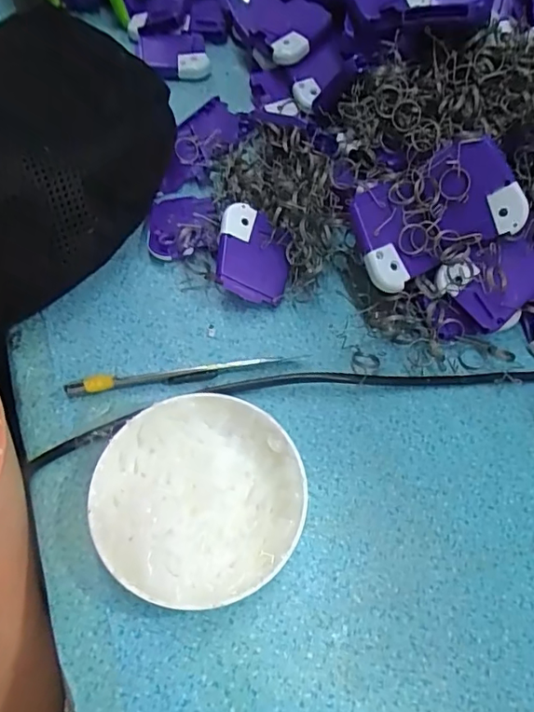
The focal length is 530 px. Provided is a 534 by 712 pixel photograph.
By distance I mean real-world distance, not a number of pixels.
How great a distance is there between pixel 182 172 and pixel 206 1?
23.5 centimetres

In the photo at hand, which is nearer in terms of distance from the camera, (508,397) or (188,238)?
(508,397)

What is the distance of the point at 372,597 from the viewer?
264mm

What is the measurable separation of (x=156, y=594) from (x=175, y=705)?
0.174 feet

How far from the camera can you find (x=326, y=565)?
0.272 meters

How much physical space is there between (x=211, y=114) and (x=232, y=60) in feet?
0.296

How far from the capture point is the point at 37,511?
28.8cm

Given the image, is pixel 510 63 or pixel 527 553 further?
pixel 510 63

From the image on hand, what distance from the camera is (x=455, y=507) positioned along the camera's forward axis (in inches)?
11.33

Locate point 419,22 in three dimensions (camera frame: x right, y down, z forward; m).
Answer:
(0.103, -0.222, 0.362)

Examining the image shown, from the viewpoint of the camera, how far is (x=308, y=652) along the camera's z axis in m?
0.251

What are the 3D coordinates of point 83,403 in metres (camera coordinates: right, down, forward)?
(-0.109, 0.028, 0.316)

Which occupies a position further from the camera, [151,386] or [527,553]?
[151,386]

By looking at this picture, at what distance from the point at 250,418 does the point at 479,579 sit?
149mm

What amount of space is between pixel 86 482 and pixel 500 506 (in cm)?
23.2

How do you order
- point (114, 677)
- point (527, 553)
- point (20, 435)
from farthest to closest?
point (20, 435) > point (527, 553) > point (114, 677)

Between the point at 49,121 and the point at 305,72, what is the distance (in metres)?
0.207

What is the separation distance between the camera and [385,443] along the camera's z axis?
309 millimetres

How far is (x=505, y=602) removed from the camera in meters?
0.263

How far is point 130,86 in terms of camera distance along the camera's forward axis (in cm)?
40.7

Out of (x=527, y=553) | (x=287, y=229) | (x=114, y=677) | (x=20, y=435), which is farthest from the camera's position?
(x=287, y=229)

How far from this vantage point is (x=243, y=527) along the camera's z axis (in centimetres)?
27.0

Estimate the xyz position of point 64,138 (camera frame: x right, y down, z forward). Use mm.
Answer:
(-126, -136, 345)
